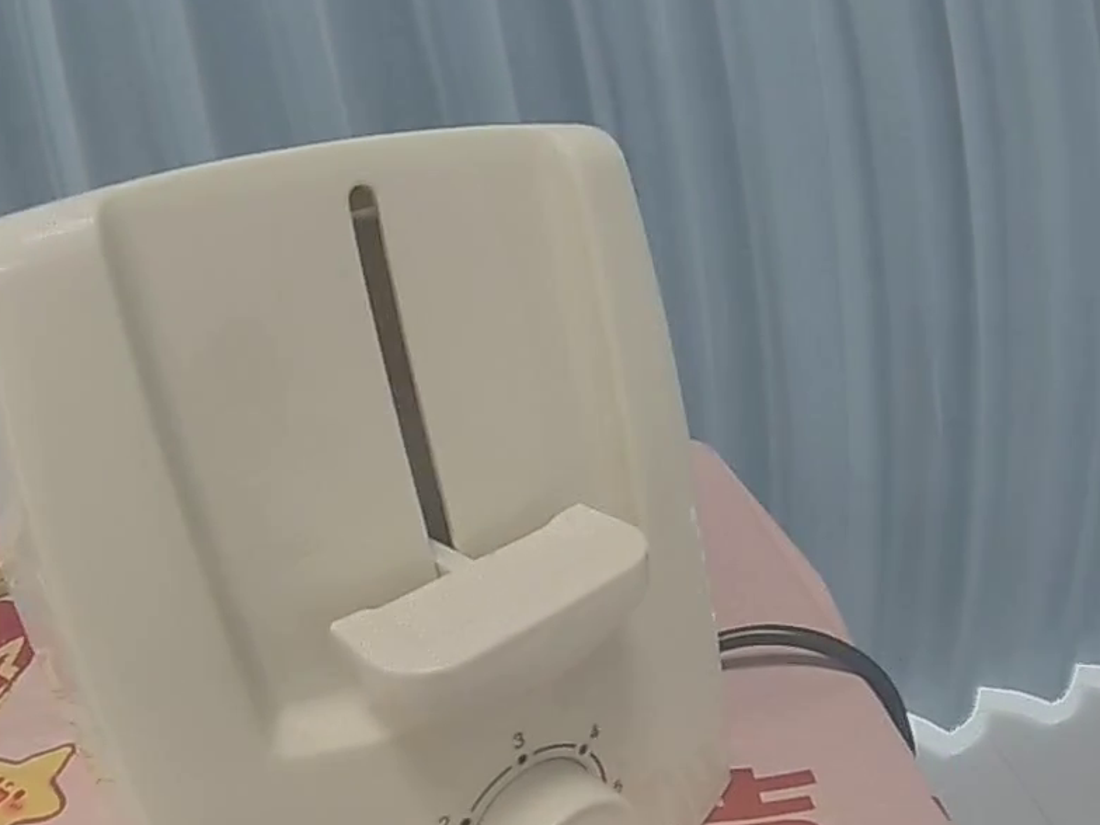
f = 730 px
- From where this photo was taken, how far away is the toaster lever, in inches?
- 4.2 inches
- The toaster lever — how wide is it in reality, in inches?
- 0.9 inches
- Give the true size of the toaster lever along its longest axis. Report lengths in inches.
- 1.9 inches
